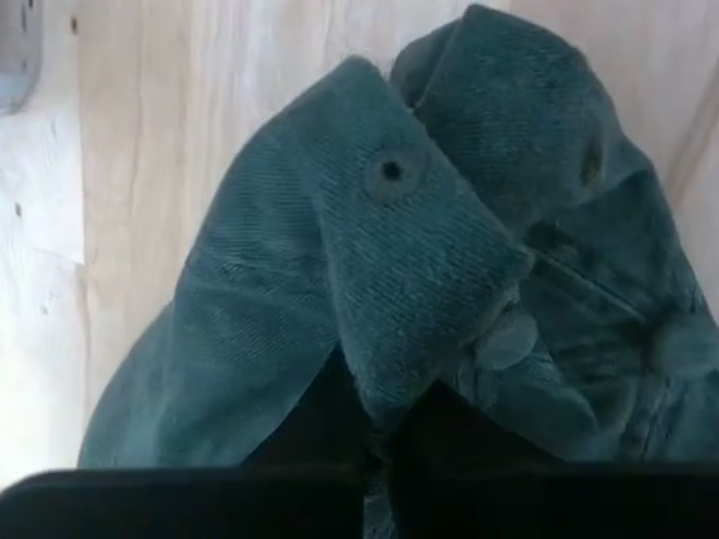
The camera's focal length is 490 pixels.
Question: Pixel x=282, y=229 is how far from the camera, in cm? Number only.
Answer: 9.1

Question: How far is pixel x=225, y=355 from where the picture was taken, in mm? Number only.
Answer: 99

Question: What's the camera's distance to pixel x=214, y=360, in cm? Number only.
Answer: 10.0

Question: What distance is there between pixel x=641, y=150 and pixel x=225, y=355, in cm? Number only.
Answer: 11.3

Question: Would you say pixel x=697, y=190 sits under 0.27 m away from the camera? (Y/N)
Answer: Y.

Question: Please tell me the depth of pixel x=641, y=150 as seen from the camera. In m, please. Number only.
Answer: 0.128

